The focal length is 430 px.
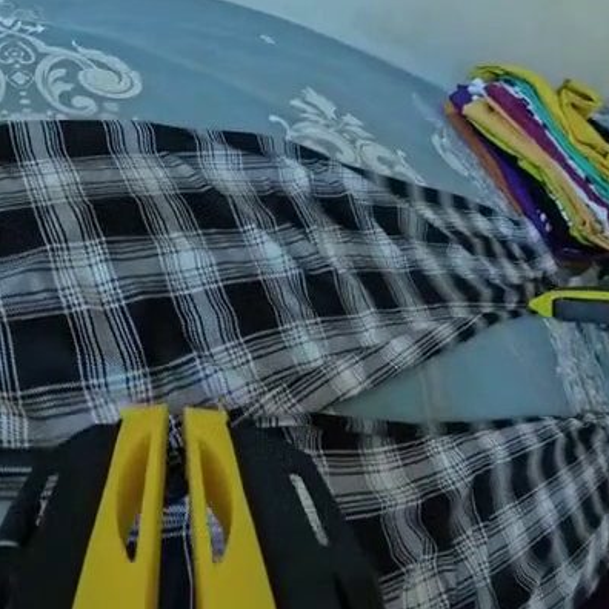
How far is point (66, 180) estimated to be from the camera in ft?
0.889

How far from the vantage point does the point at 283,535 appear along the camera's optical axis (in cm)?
7.7

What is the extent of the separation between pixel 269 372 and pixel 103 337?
0.104m

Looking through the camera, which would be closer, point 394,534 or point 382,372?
point 394,534

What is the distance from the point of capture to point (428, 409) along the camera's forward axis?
1.135 feet

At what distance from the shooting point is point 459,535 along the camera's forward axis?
0.958ft

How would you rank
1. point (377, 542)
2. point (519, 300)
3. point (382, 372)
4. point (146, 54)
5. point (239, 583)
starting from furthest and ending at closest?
1. point (519, 300)
2. point (146, 54)
3. point (382, 372)
4. point (377, 542)
5. point (239, 583)

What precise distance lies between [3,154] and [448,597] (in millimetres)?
441

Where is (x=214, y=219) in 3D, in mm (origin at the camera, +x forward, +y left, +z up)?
(323, 64, 65)

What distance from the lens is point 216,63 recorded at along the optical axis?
1.587 feet

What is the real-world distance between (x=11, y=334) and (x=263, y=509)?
0.182 m

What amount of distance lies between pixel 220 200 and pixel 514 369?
1.174 feet

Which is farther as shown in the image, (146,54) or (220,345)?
(146,54)

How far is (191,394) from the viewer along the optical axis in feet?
0.765

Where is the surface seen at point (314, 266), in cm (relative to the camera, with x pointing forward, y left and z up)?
(35.5, -0.8, 3.0)

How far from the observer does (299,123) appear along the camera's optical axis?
0.492 metres

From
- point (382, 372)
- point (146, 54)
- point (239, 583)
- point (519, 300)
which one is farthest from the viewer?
point (519, 300)

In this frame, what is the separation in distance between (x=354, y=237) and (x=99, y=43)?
0.332 metres

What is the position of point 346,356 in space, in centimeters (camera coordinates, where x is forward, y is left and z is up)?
(31.7, -3.1, -3.6)

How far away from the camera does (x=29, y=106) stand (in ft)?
0.985

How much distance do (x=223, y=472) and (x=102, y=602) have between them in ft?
0.136

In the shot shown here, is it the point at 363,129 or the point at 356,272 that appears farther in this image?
the point at 363,129

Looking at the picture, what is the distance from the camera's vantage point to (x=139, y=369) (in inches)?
8.76
